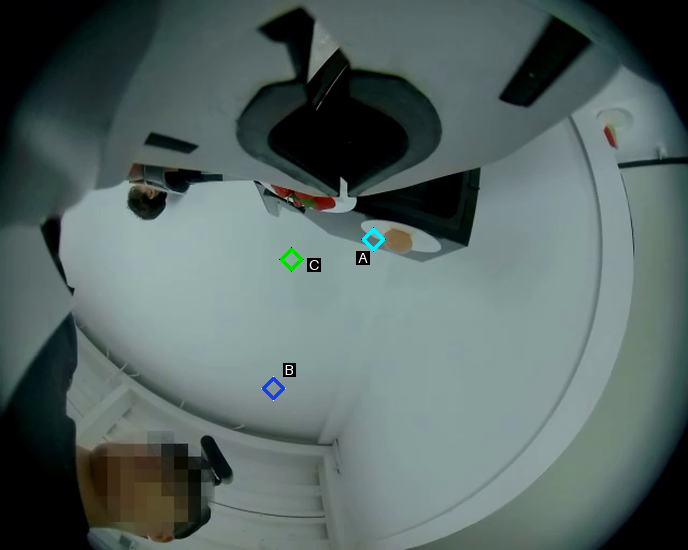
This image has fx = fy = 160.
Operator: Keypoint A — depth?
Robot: It's about 47.0 centimeters away.
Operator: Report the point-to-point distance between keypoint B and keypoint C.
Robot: Estimated: 91.5 centimeters.
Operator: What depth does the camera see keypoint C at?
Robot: It's about 90.0 centimeters away.
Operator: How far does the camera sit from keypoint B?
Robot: The depth is 96.7 centimeters.
